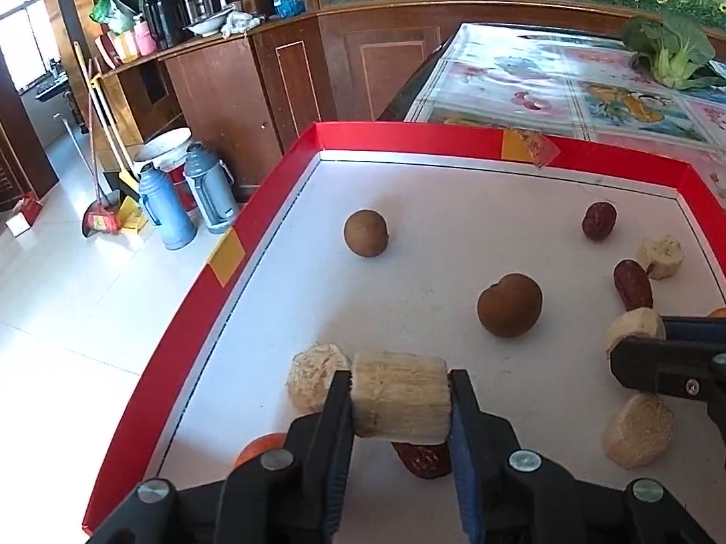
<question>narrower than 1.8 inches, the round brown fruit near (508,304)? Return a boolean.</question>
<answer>True</answer>
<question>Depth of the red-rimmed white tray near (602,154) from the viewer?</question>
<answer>It's about 9.0 inches away.</answer>
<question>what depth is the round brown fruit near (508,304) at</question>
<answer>I'd say 5.8 inches.</answer>
